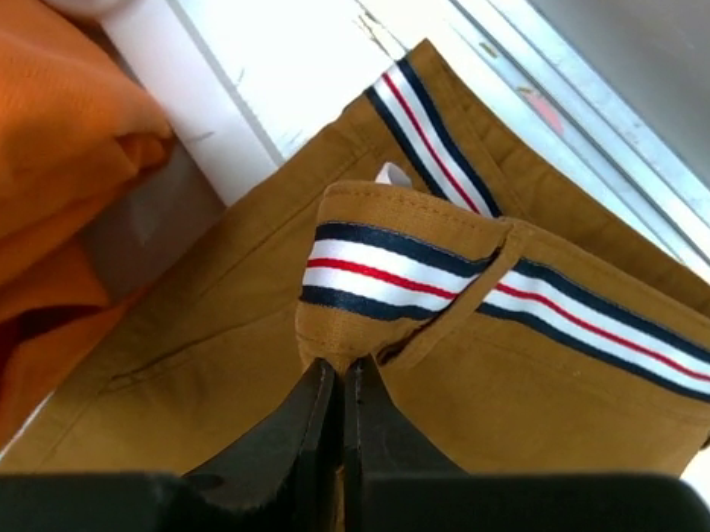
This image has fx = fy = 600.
Q1. For my depth test, please say which of point (403, 313) and point (412, 171) is the farther object.
A1. Point (412, 171).

Q2. How far off is point (441, 225) from point (639, 257)? A rough figure will do.
A2. 128 mm.

Q3. Work out how far point (403, 313) is from point (412, 171). A rough figure will do.
A3. 107 mm.

Q4. From the camera, how far is point (259, 137)? A rough figure will do.
A4. 256 mm.

Q5. Given point (570, 356) and point (441, 225), return the one closer to the camera.
A5. Point (441, 225).

Q6. Tell me the distance from the camera to point (639, 257). A rough figure will do.
A6. 246 mm.

Q7. How far does the camera sit from point (327, 57)? A rough figure will do.
A7. 264 mm.

